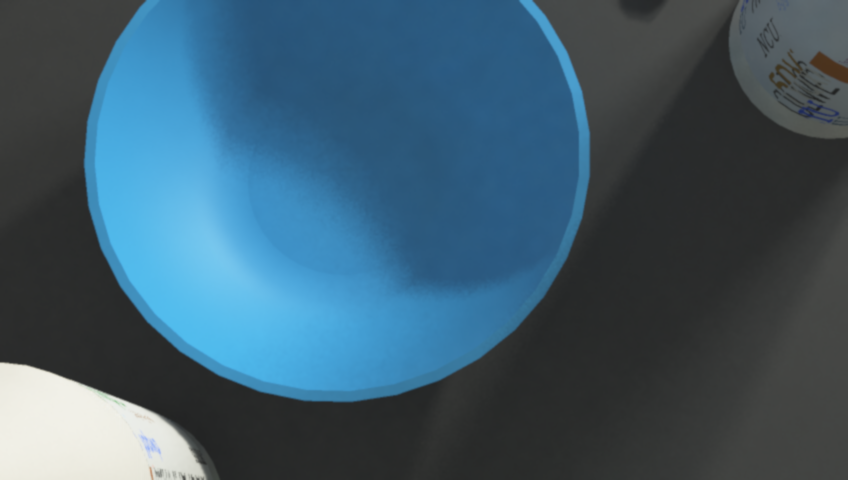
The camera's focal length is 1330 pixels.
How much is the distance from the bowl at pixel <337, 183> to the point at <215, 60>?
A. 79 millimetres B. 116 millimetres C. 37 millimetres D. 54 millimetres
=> D
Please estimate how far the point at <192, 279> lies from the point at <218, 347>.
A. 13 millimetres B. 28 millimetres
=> B
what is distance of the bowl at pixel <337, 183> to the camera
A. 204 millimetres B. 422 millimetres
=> B
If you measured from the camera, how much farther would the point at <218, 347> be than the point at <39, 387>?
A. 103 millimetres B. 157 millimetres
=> A
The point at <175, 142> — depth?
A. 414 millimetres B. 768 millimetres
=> A
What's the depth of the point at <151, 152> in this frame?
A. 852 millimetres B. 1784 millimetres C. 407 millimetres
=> C
